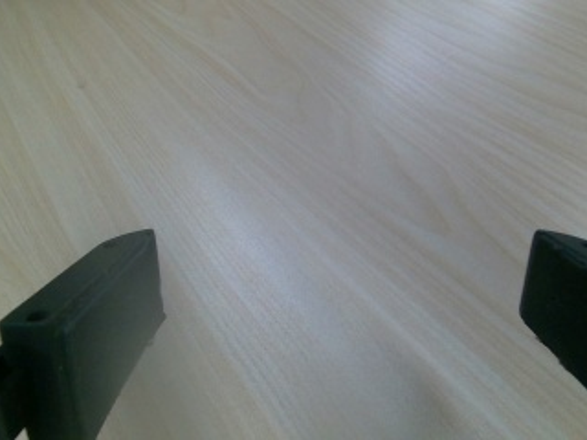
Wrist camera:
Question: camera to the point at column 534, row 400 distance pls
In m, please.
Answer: From where the picture was taken, the point at column 534, row 400 is about 0.134 meters away.

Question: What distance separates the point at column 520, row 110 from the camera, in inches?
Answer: In this image, the depth of the point at column 520, row 110 is roughly 8.5 inches.

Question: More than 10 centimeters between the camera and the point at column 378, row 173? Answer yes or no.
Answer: yes

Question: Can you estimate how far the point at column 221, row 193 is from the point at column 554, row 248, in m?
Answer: Measured point to point, the point at column 554, row 248 and the point at column 221, row 193 are 0.140 meters apart.

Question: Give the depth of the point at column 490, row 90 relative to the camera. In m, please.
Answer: The point at column 490, row 90 appears at a camera distance of 0.225 meters.

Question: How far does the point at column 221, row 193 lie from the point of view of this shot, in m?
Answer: The camera is separated from the point at column 221, row 193 by 0.189 meters.

